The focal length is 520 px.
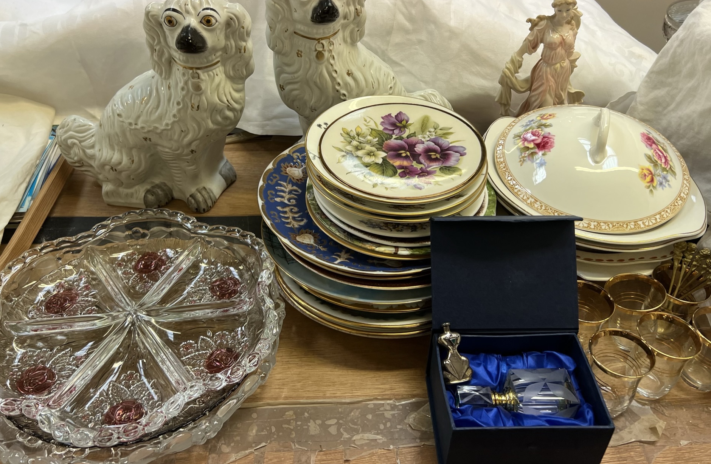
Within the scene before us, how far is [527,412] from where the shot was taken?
1.94ft

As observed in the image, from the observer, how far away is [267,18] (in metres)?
0.77

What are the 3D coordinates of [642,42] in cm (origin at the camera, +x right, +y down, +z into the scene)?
(95, -63, 174)

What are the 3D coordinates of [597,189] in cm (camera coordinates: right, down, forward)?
(32, -6, 70)

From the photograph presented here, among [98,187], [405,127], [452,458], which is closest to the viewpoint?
[452,458]

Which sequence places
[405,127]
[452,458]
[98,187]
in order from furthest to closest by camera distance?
[98,187], [405,127], [452,458]

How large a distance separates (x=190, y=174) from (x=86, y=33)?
39 cm

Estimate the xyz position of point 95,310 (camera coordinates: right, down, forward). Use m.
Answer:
(-0.36, 0.11, 0.73)

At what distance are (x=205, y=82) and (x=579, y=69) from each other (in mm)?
702

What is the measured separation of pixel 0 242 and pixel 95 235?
0.62ft

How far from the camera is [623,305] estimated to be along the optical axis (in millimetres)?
745

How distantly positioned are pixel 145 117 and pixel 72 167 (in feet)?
0.96

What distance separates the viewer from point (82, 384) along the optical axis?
64cm

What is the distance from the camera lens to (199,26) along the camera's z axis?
2.18ft

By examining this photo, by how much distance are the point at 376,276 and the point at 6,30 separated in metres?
0.88

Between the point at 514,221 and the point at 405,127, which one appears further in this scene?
the point at 405,127

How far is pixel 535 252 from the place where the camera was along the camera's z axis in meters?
0.63

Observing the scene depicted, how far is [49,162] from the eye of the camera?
957mm

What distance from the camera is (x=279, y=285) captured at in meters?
0.73

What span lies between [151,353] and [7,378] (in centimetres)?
17

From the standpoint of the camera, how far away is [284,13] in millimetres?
746

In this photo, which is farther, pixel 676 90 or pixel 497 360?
pixel 676 90

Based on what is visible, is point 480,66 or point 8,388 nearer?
point 8,388
